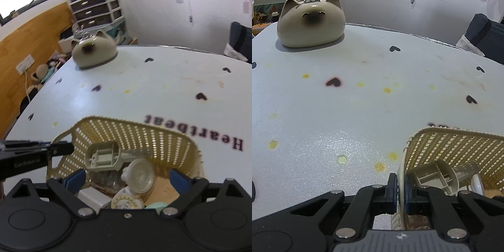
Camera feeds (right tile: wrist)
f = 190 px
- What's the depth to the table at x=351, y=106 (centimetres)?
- About 31.4 centimetres
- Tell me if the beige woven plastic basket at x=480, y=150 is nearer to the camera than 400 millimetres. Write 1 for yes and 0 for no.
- 1
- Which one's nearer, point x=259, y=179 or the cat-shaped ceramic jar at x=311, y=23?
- Point x=259, y=179
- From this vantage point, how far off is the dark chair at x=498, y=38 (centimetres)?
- About 63.5 centimetres
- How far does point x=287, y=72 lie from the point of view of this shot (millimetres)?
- About 347 millimetres
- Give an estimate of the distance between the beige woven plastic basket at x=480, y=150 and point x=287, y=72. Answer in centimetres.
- About 37.2 centimetres
